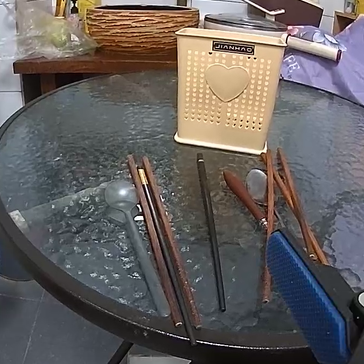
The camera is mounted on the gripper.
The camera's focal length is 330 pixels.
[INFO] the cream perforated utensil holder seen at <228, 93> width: 13.2 cm
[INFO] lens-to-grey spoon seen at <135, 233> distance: 30.2 cm
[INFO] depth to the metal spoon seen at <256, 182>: 35.8 cm
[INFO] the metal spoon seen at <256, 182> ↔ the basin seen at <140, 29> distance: 70.7 cm
